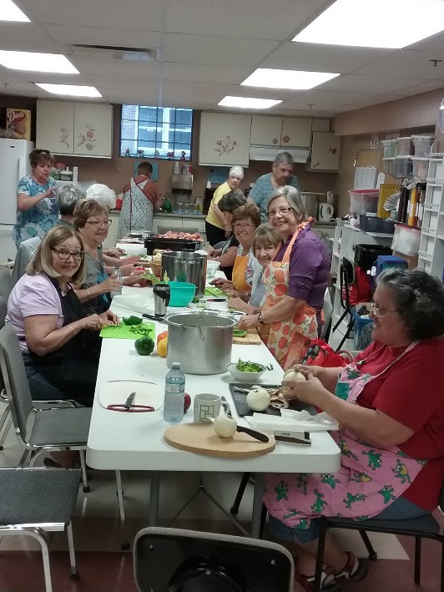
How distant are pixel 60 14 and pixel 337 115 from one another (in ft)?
19.4

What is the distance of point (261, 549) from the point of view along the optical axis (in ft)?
4.70

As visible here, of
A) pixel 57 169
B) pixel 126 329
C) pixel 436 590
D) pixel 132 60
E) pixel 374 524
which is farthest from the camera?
pixel 57 169

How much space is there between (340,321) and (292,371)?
14.1 feet

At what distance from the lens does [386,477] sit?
224 cm

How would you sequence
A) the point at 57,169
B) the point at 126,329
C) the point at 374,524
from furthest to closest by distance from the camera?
the point at 57,169 > the point at 126,329 > the point at 374,524

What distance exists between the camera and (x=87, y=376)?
308 centimetres

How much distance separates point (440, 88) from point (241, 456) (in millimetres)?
4640

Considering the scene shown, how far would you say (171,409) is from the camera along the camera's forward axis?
2.12 m

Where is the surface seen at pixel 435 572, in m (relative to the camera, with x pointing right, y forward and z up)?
(0.89, 2.75, -1.16)

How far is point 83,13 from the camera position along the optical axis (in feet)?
11.4

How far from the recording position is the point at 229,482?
11.2 feet

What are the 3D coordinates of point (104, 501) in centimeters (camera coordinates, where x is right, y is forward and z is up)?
(-56, 315, -98)

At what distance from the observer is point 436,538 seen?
2.24m

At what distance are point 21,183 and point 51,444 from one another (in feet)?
12.8

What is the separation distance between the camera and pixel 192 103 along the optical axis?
27.2 feet

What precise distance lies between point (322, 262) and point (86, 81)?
4.06 meters

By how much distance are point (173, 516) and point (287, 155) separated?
4.17 metres

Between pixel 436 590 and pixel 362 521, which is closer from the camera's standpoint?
pixel 362 521

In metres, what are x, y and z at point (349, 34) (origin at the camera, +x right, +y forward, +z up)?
(0.67, 3.56, 1.38)

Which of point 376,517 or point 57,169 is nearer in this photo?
point 376,517

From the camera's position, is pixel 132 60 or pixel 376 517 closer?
pixel 376 517

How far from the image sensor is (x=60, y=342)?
2.99 meters
